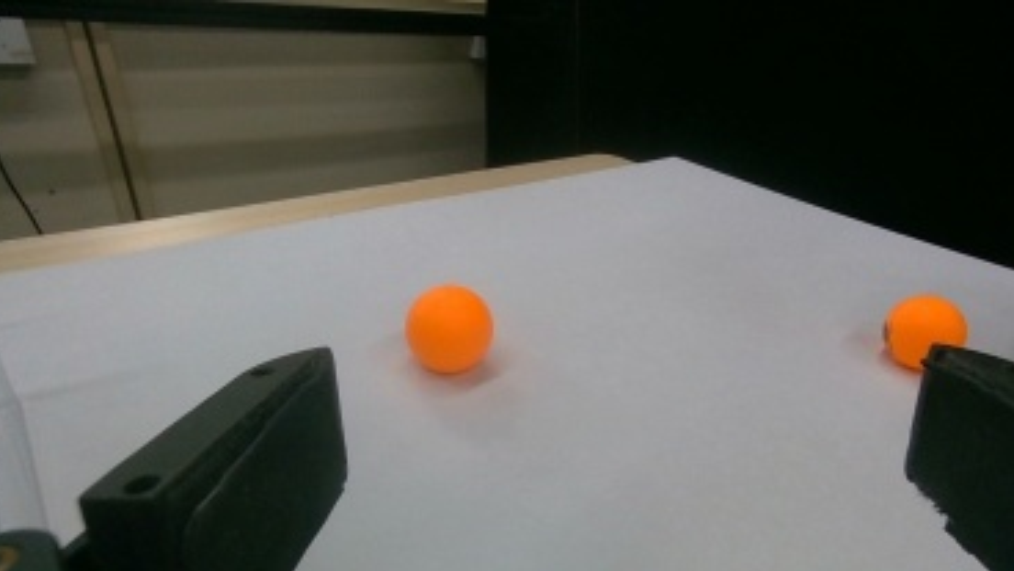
Looking at the picture, what's the actual width of the orange ball located at (450, 318)? Answer: 3.8 cm
Report the depth value at the orange ball located at (450, 318). Answer: 26.3 cm
